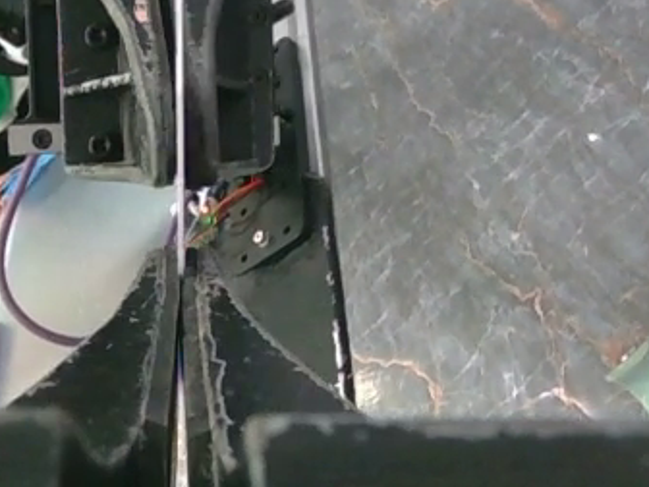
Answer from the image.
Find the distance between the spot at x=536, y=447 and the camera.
0.04 m
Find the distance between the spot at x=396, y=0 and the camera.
0.58 m
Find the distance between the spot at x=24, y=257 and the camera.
0.88 m
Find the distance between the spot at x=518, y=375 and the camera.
0.39 m
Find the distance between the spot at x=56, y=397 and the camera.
0.08 m
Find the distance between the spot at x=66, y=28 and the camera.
0.21 m
